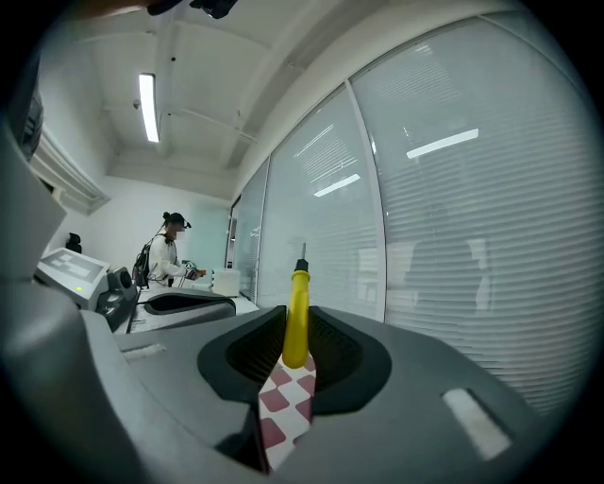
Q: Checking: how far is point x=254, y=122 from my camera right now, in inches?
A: 75.3 inches.
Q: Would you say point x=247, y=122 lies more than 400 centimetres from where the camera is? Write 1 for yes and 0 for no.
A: 0
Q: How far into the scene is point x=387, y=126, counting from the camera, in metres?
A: 0.464 metres.
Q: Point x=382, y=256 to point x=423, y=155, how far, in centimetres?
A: 38.4 centimetres.
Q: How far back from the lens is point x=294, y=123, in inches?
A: 41.8 inches.
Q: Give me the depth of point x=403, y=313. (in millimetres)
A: 371 millimetres.
